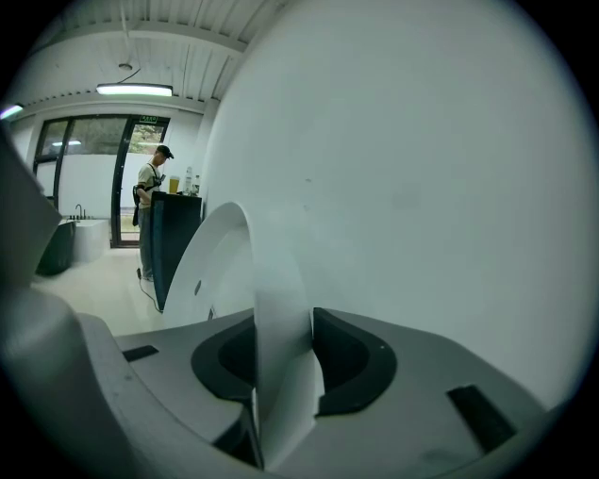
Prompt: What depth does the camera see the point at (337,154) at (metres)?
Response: 0.114 metres.

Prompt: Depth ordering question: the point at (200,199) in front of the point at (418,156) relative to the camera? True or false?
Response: False.

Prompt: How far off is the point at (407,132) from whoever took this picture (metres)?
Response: 0.069 metres.

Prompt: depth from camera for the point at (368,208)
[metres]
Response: 0.096 metres.

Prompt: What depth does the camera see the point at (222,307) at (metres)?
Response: 0.184 metres.

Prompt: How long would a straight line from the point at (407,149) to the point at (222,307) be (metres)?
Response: 0.270 metres.

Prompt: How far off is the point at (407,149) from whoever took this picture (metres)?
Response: 0.071 metres.

